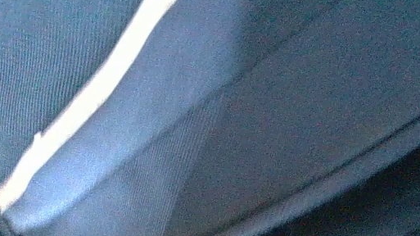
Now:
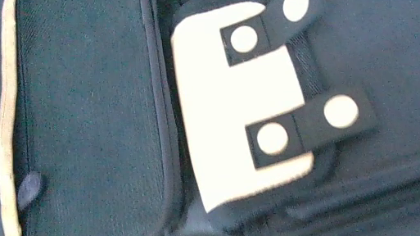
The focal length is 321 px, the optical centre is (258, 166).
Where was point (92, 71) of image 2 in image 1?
out of view
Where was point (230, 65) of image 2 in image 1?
out of view
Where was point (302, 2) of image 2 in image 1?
out of view
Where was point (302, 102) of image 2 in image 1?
out of view
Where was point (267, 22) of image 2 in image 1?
out of view
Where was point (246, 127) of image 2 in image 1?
out of view
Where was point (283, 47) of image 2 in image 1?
out of view
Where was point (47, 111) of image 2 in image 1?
out of view
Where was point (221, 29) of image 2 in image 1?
out of view
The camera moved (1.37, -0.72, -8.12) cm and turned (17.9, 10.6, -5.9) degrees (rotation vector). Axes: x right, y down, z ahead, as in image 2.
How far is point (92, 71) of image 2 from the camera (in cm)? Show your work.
Match in image 1: out of view, so can't triangulate
Depth by eye ~ 18.4 cm
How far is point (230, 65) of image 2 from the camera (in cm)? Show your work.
Match in image 1: out of view, so can't triangulate
Depth by eye ~ 16.4 cm
